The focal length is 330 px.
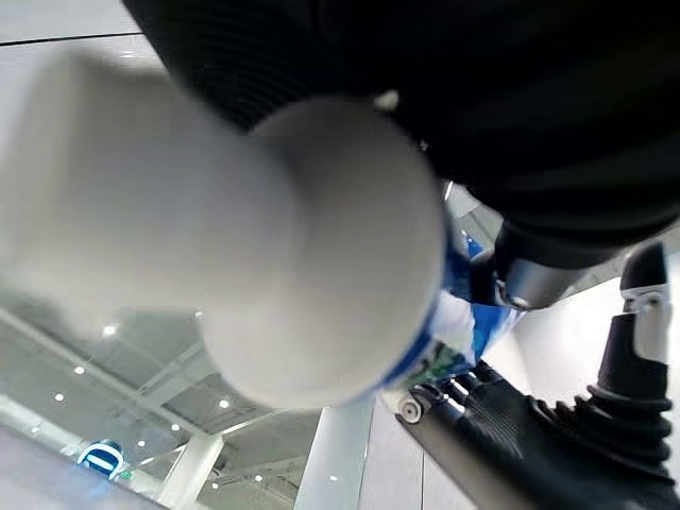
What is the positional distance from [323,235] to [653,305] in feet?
0.56

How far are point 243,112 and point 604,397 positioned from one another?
0.567 feet

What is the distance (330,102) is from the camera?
63 millimetres

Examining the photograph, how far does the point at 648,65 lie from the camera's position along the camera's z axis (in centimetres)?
3.5

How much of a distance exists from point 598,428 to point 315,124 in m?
0.17

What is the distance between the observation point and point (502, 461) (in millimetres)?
148

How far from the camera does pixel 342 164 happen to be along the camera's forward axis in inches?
2.45

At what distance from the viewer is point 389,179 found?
6.1 centimetres

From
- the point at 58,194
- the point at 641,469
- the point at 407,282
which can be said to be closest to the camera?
the point at 58,194

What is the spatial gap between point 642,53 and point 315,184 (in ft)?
0.15

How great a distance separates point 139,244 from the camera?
0.141ft

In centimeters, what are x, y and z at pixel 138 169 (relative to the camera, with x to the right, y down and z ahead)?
(-2.7, -1.4, 4.3)

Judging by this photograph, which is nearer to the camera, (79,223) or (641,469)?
(79,223)

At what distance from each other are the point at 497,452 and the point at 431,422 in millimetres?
30

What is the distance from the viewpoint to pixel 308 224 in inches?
2.38

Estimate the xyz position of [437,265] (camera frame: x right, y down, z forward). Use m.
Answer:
(0.017, -0.002, 0.061)

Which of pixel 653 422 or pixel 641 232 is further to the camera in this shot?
pixel 653 422

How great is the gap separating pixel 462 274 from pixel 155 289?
0.08 meters

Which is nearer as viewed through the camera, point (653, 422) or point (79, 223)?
point (79, 223)

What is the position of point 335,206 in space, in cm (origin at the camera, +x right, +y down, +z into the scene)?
(-0.2, -1.3, 6.1)

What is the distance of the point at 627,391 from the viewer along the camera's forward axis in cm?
13.9

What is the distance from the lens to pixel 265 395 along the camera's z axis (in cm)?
6.8

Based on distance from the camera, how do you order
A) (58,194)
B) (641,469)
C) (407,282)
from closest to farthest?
1. (58,194)
2. (407,282)
3. (641,469)
